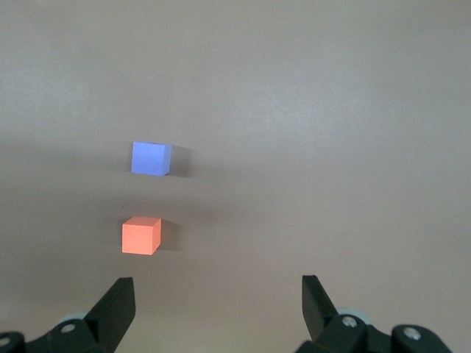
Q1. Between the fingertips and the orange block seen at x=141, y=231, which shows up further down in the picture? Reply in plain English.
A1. In the picture, the fingertips appear further down.

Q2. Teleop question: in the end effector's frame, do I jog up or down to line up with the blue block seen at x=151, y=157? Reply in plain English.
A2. For pointing at the blue block seen at x=151, y=157, the required vertical shift in the gripper frame is up.

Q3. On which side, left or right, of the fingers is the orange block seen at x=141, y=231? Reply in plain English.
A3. With the gripper as reference, the orange block seen at x=141, y=231 sits to the left.

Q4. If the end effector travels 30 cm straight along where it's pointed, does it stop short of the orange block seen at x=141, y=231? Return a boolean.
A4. true

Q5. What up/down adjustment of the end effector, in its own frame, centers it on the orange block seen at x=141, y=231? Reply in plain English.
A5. The up/down move of the end effector in its own frame that lines it up with the orange block seen at x=141, y=231 is 9.4 cm down.

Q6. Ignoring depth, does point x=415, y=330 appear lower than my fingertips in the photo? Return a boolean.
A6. True.

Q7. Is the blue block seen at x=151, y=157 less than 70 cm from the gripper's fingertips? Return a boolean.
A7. true

